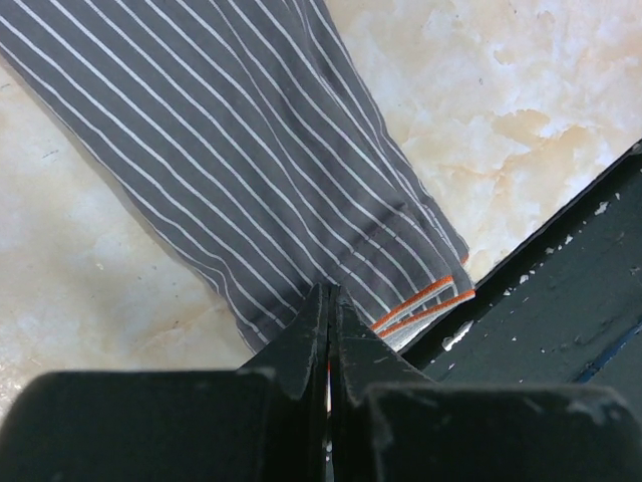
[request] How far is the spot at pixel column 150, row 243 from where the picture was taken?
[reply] about 146 mm
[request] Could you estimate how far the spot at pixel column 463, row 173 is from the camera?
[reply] about 180 mm
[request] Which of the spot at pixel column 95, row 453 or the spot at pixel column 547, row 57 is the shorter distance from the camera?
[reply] the spot at pixel column 95, row 453
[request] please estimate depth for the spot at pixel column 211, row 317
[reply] about 154 mm
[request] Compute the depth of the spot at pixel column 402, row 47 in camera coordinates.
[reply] about 167 mm
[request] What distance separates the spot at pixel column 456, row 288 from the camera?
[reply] about 167 mm
